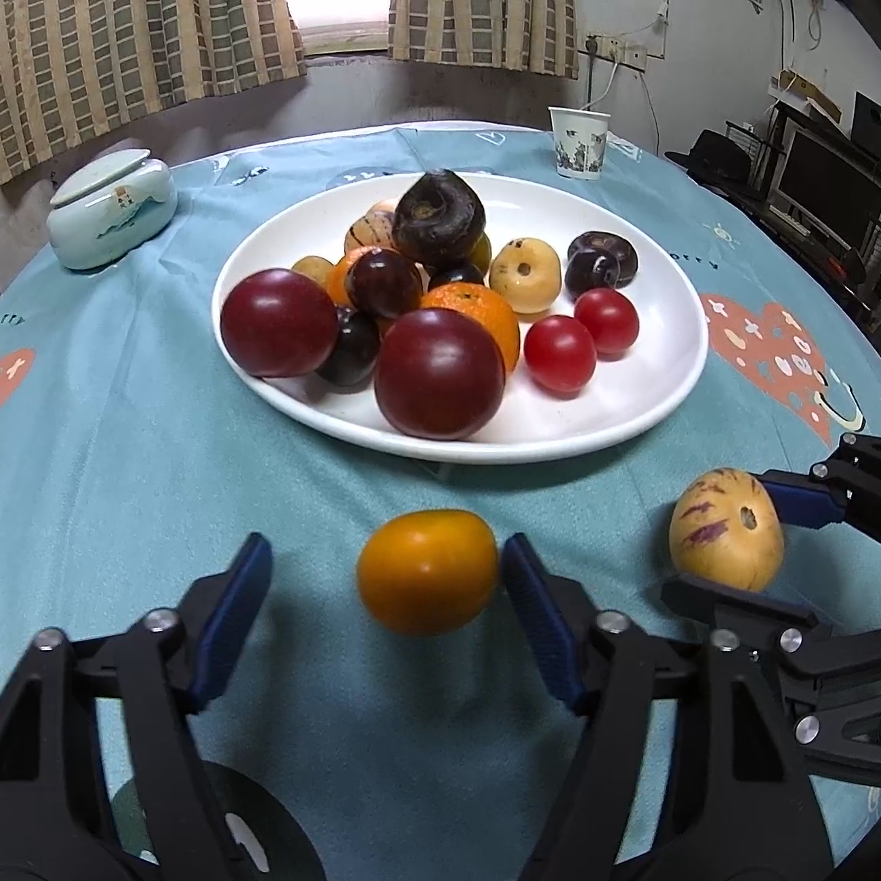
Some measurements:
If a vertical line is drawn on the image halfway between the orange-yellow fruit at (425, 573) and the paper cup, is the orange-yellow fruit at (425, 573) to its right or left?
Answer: Left.
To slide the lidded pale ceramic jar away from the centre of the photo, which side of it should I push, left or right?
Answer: Right.
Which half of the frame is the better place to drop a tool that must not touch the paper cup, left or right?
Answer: Left.
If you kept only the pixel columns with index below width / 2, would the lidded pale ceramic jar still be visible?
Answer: Yes.
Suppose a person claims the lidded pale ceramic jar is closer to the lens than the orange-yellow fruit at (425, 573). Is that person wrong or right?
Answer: Wrong.
